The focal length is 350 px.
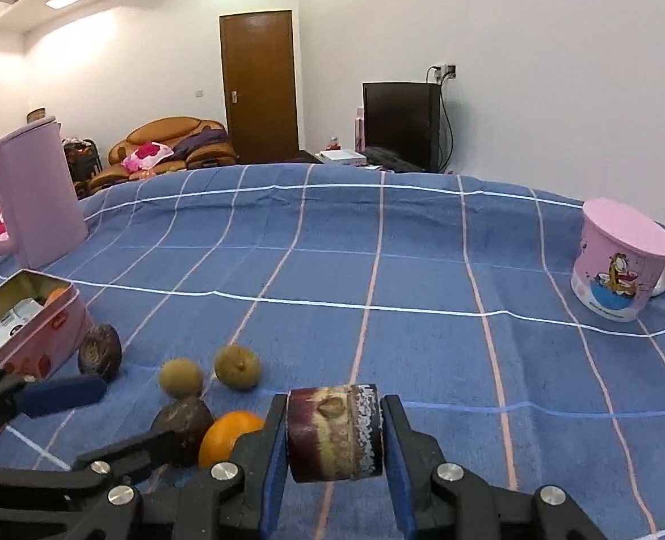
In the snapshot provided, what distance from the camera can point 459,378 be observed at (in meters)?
0.19

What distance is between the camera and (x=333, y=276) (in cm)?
30.8

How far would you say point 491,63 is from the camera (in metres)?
1.14

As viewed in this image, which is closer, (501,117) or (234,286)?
(234,286)

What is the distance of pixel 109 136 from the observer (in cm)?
341.1

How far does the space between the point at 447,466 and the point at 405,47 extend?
7.104ft

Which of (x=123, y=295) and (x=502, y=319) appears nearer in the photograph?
(x=502, y=319)

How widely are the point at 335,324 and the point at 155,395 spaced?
0.442 ft

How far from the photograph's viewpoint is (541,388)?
181 millimetres

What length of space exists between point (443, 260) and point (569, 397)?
0.609ft

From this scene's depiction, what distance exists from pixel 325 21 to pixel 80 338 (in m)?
3.53

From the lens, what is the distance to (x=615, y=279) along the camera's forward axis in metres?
0.23

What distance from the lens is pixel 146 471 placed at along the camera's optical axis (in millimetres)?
106

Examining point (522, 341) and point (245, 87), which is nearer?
point (522, 341)

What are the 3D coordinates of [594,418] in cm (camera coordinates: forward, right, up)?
(15.6, 16.5, -8.6)

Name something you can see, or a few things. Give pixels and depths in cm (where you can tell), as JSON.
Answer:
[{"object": "pink cartoon cup", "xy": [620, 268], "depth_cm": 21.8}, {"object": "blue checked cloth", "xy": [443, 292], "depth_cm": 28.1}, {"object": "pink kettle", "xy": [26, 200]}]

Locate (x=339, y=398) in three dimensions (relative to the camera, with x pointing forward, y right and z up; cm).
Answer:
(10.3, 0.2, -4.0)

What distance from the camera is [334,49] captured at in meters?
2.72
